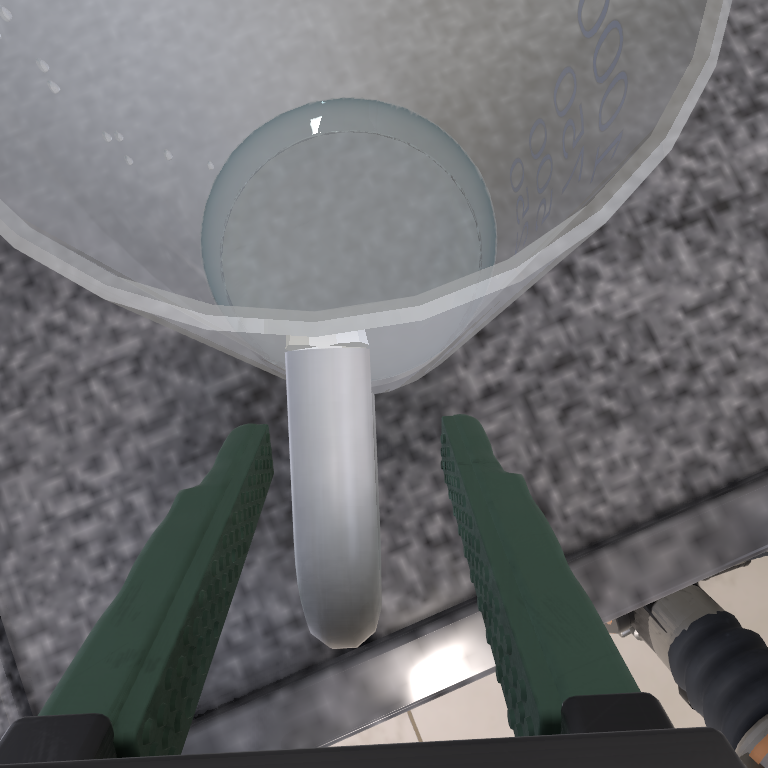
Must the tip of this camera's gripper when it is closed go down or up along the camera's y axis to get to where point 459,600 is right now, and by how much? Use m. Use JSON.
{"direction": "down", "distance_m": 0.058}

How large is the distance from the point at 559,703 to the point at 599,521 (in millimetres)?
139

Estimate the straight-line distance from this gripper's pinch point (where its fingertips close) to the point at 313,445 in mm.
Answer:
94

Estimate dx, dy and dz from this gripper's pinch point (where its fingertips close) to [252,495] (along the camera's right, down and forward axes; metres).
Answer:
(-0.024, 0.009, -0.030)

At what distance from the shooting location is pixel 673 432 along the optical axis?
20.3 centimetres

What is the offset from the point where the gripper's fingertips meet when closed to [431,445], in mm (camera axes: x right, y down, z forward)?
(26, 4, 35)

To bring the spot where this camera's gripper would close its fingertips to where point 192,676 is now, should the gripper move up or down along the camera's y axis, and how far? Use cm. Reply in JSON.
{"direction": "down", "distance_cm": 2.9}

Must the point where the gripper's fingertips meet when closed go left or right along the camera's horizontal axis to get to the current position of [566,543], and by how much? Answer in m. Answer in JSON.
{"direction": "right", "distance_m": 0.073}

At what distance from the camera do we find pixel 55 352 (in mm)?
205

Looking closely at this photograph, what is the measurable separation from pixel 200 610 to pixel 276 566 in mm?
104

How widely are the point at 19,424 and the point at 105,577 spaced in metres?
0.064

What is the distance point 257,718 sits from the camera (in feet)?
0.605

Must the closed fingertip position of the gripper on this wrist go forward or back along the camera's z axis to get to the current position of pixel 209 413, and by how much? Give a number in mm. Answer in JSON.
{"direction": "forward", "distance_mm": 36}

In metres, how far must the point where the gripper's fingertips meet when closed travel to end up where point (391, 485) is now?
0.040

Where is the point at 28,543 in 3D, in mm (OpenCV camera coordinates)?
(-126, 57, 197)

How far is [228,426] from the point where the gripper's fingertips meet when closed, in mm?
60

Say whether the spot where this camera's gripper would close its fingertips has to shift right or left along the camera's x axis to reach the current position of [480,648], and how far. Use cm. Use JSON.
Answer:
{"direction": "right", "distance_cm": 4.1}

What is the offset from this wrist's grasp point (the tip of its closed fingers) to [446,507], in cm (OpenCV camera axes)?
(3.1, 2.6, 3.3)

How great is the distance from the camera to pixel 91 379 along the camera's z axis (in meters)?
0.204

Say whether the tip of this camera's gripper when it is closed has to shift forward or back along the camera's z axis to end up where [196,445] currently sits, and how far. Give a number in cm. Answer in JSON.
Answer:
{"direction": "forward", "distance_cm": 3.4}
